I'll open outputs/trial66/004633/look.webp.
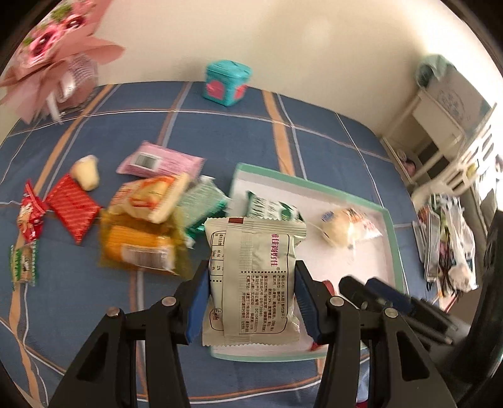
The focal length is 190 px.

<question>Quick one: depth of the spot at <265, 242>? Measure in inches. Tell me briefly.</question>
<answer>Estimated at 4.4 inches.</answer>
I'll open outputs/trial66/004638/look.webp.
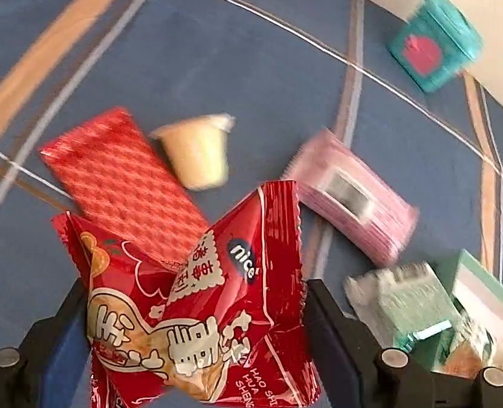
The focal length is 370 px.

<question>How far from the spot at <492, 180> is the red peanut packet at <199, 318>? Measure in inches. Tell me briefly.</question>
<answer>Roughly 16.5 inches in a straight line.</answer>
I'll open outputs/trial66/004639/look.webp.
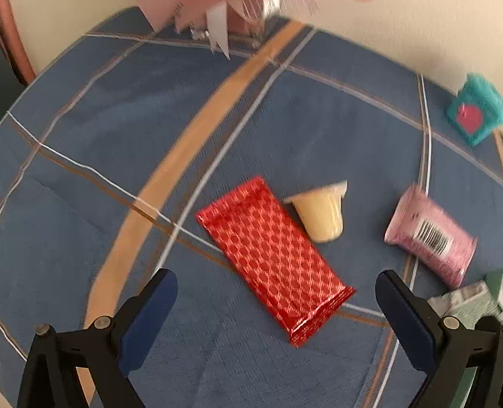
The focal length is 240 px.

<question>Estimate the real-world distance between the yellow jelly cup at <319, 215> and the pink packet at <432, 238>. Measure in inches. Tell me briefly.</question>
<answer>3.9 inches or so.</answer>
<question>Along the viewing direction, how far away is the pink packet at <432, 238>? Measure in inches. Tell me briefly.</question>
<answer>Approximately 6.0 inches.</answer>
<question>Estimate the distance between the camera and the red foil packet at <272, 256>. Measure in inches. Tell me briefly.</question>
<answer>6.6 inches, roughly.</answer>
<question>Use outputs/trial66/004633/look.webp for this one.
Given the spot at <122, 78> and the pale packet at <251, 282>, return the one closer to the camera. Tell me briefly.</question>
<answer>The nearer one is the pale packet at <251, 282>.</answer>
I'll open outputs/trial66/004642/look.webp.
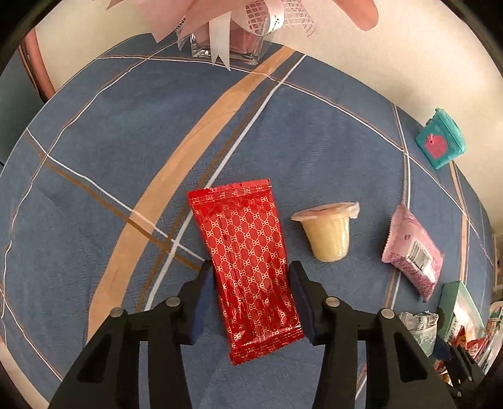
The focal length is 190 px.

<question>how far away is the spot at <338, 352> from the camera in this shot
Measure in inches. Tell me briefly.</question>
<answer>I'd say 1.9 inches.</answer>
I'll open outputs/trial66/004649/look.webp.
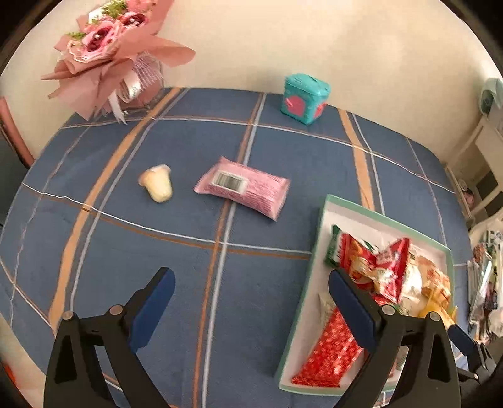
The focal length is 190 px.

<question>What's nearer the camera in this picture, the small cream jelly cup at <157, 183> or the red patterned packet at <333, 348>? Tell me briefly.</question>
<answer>Going with the red patterned packet.</answer>
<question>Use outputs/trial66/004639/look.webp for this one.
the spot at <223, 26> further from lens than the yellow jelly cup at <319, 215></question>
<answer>yes</answer>
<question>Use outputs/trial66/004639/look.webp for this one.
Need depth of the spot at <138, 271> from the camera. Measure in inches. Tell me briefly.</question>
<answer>6.5 inches or so.</answer>
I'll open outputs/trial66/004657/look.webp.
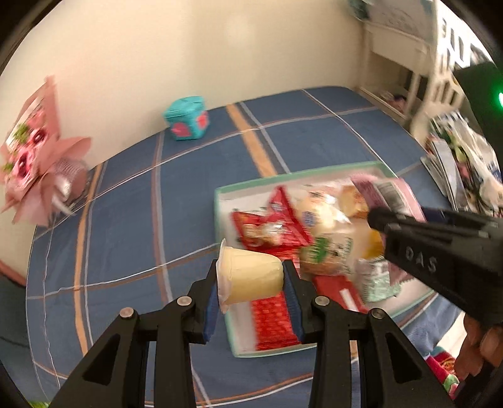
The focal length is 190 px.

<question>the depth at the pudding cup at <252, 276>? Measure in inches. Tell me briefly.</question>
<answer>I'd say 4.1 inches.</answer>
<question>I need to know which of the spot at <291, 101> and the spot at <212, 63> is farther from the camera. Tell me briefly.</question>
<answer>Farther: the spot at <291, 101></answer>
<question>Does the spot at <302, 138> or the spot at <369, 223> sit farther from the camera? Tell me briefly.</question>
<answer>It would be the spot at <302, 138>.</answer>
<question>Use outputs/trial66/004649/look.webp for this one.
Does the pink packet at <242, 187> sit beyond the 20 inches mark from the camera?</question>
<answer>no</answer>
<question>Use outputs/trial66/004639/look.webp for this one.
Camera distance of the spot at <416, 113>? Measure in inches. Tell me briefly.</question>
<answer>The camera is 9.7 inches from the spot at <416, 113>.</answer>
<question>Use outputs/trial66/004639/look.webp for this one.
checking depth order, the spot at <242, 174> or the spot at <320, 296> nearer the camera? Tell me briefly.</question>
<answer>Closer: the spot at <320, 296></answer>
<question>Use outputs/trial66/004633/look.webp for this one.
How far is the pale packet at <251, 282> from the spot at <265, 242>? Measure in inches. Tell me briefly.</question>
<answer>I get 1.0 inches.</answer>
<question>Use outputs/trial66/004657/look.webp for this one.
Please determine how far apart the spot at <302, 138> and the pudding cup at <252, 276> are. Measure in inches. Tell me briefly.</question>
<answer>~13.4 inches</answer>
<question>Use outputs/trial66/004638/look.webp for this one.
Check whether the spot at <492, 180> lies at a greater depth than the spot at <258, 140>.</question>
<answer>yes</answer>
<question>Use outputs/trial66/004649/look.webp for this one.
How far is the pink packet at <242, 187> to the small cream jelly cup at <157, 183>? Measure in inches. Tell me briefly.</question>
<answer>roughly 4.3 inches</answer>
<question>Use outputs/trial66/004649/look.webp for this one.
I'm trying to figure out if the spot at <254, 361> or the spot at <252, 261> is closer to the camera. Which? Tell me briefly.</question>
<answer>It looks like the spot at <254, 361> is nearer.</answer>
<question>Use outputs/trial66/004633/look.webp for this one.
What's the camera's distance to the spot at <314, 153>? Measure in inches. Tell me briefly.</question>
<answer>Approximately 13.9 inches.</answer>
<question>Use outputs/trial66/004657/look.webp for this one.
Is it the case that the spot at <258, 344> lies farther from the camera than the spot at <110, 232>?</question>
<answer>no</answer>
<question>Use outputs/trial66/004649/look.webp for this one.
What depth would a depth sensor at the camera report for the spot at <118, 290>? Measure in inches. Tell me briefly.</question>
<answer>The camera is 7.1 inches from the spot at <118, 290>.</answer>
